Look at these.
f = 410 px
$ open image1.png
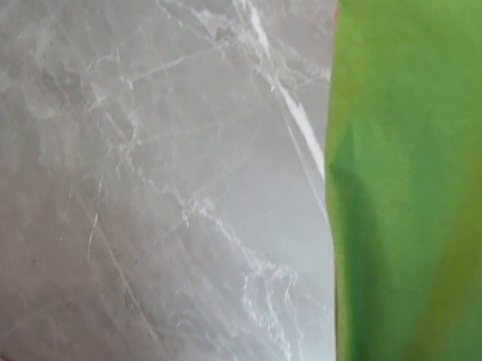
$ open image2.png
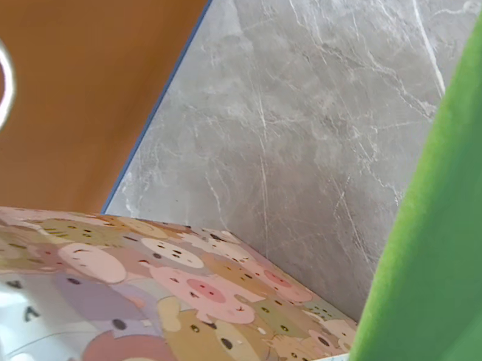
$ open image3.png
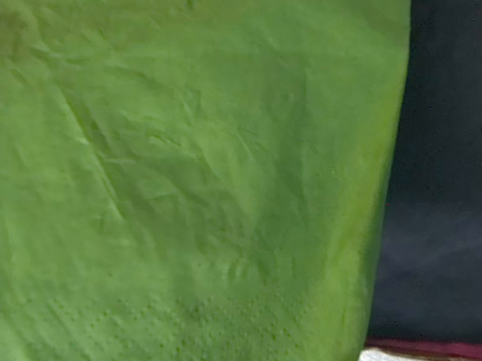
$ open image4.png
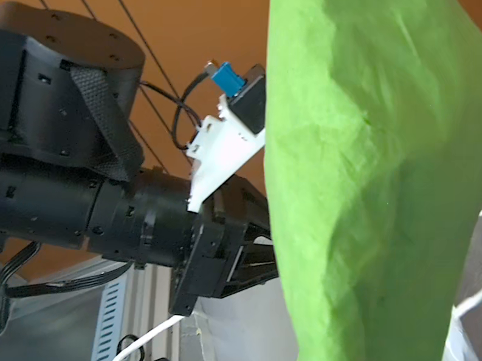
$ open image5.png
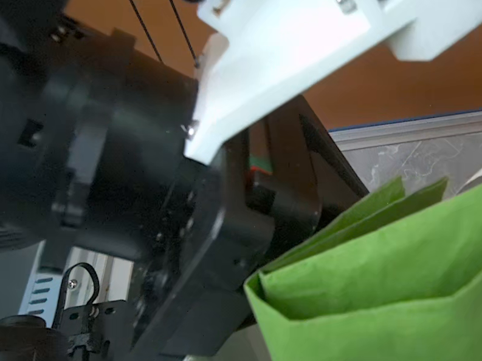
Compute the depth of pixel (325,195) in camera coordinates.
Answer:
around 4.6 inches
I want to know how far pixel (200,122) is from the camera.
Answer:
around 4.3 inches
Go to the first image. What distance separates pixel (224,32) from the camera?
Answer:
around 8.1 inches
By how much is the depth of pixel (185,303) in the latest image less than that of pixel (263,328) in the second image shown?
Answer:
5.7 inches
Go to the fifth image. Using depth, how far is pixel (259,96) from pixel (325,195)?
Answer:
around 1.4 inches
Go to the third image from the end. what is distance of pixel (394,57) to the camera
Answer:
around 4.9 inches
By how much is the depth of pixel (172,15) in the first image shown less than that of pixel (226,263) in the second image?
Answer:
4.6 inches
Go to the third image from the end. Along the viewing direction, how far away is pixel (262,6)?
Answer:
around 5.2 inches
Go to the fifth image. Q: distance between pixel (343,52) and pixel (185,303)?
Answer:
around 2.7 inches
